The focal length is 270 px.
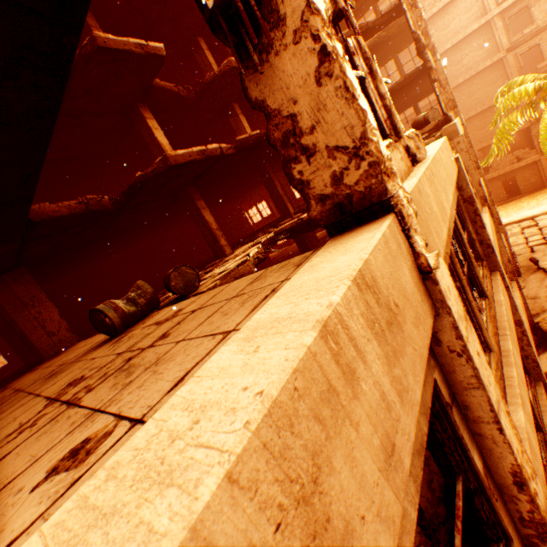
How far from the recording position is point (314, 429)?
0.70 m

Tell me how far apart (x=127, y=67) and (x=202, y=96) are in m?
3.78

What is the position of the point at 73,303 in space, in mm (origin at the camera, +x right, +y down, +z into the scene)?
(-9343, 1421, 12805)

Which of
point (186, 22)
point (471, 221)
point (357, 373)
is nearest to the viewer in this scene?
point (357, 373)

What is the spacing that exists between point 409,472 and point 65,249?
35.3ft

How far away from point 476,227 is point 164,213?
1069 cm

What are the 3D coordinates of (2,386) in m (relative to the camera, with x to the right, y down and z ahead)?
(-7.44, 3.11, 7.50)

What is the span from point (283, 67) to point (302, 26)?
0.20 m

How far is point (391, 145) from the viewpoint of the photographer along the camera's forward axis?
2826 mm

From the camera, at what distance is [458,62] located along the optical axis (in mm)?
24703

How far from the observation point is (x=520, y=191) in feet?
86.9

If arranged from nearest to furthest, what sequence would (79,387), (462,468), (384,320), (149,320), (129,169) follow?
(384,320) < (462,468) < (79,387) < (149,320) < (129,169)

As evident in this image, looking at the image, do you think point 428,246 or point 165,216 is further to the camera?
point 165,216

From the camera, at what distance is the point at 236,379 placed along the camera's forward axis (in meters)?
0.78

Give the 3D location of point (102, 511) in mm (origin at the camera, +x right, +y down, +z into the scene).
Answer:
(-348, 485, 558)

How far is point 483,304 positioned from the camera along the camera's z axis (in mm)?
4422

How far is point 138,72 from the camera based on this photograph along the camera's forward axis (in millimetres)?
7777

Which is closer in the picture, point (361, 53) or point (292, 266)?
point (292, 266)

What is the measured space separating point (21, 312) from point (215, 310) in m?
8.80

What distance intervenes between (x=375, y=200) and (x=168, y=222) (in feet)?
45.7

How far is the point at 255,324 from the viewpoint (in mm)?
1110

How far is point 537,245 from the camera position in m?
17.2

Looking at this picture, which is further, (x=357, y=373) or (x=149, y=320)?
(x=149, y=320)
